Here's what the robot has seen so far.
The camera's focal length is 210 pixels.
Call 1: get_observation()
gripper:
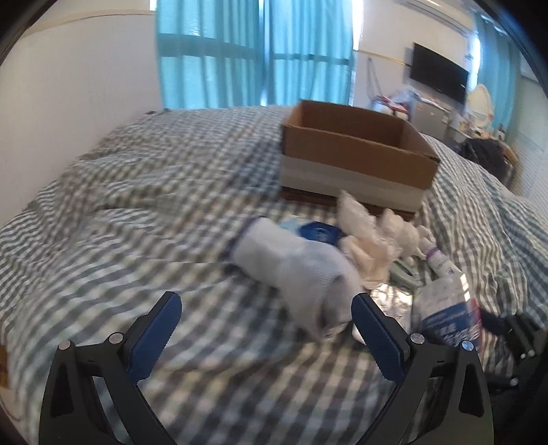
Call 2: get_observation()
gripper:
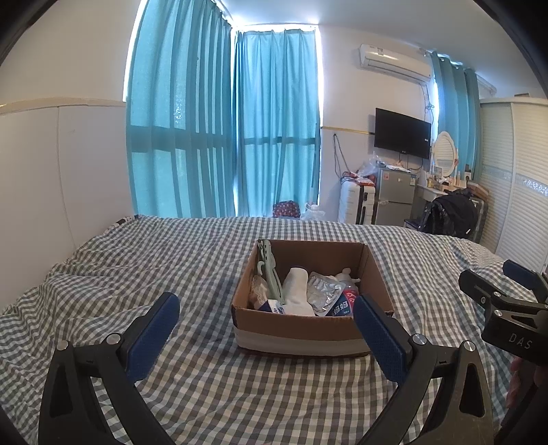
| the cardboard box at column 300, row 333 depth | 24.6 cm |
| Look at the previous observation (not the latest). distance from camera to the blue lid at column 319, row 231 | 22.2 cm |
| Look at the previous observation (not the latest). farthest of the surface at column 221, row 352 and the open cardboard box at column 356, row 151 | the open cardboard box at column 356, row 151 |
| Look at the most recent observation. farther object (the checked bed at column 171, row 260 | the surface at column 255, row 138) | the surface at column 255, row 138 |
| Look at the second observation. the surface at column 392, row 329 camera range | 7.1 cm |
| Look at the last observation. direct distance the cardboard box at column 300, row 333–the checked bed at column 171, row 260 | 39.2 cm |
